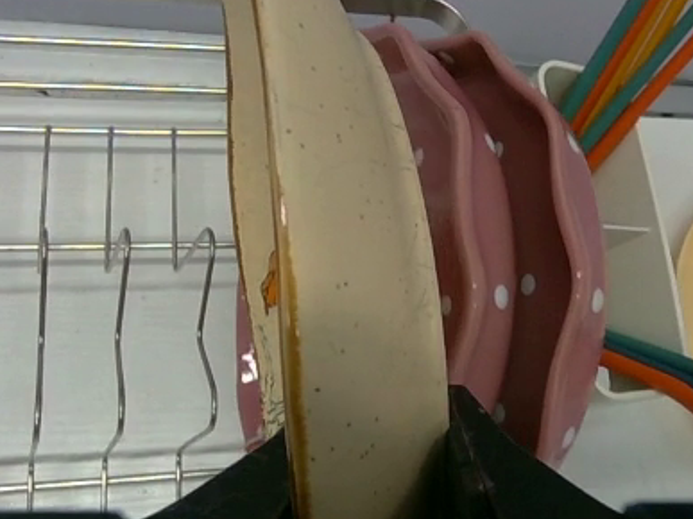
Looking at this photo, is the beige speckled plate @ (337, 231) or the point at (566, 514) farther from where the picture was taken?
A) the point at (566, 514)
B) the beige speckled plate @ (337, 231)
B
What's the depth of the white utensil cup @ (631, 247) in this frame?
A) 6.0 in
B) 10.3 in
B
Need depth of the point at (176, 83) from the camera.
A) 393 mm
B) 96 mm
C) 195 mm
A
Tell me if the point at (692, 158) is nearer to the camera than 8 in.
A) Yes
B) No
B
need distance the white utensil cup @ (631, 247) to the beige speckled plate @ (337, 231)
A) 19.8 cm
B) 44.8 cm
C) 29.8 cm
A
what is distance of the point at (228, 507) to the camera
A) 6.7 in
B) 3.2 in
B
